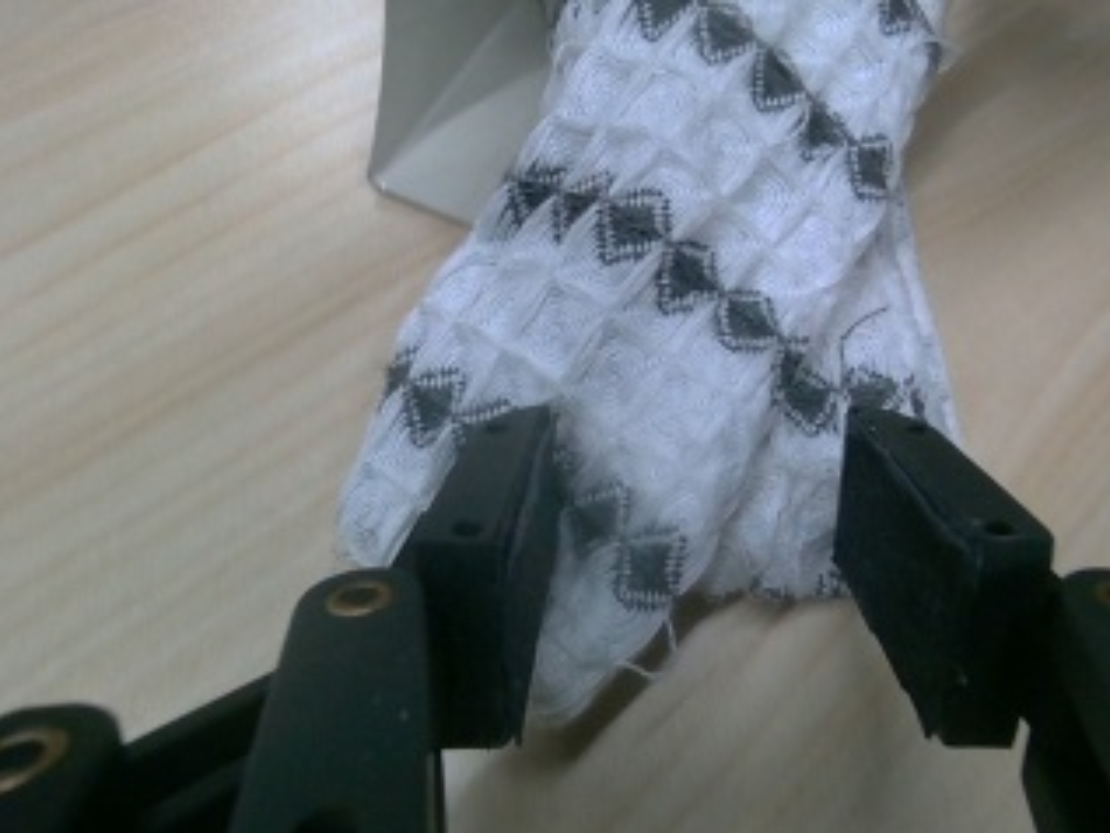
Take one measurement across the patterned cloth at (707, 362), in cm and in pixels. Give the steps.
True size ~ 8.3 cm
Edge pixels: (393, 362), (943, 362)
Size in the image = 943 - 393 = 550 px
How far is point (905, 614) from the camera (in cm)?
7.7
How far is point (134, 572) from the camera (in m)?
0.11
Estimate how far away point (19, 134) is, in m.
0.15
